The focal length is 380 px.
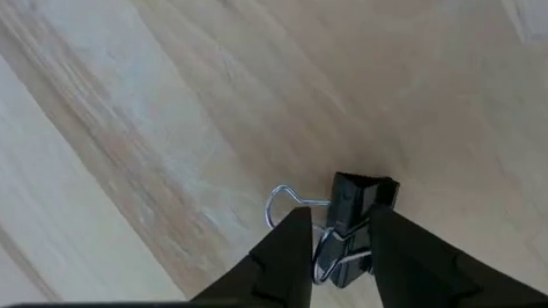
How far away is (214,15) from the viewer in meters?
0.114

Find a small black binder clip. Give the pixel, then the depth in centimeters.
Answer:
(360, 195), 10.8 centimeters

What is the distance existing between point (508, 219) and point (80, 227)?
0.146 m

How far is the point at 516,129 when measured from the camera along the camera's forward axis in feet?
0.356

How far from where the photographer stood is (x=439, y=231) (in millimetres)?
119

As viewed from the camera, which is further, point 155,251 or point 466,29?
point 155,251

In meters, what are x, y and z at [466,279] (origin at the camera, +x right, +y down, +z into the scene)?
(0.033, 0.021, 0.061)

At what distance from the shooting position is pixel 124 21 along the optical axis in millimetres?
119

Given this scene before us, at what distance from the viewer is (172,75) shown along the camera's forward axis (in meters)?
0.120

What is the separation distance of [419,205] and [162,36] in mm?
97

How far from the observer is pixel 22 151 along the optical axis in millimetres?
134

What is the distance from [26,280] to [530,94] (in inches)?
7.30

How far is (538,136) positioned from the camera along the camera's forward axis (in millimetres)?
108

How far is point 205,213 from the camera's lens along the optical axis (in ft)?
0.424

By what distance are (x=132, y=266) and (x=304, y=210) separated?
0.241ft

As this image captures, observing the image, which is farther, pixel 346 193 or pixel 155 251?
pixel 155 251

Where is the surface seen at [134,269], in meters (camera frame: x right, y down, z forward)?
(-0.050, 0.041, 0.138)
